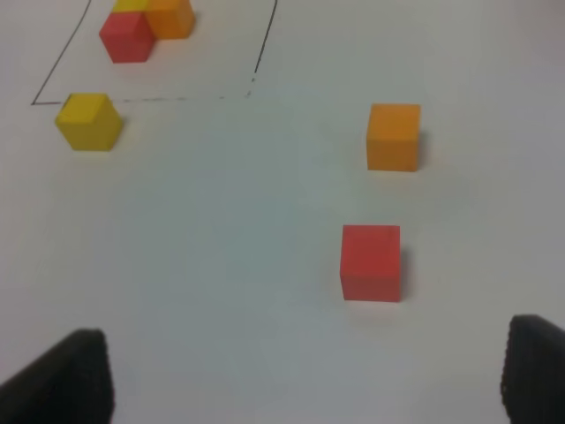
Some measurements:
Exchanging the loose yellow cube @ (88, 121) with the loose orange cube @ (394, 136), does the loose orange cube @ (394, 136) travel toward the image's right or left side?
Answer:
Left.
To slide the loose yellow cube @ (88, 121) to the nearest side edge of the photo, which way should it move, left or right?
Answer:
Left.
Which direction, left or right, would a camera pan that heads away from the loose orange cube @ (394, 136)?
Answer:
Left.
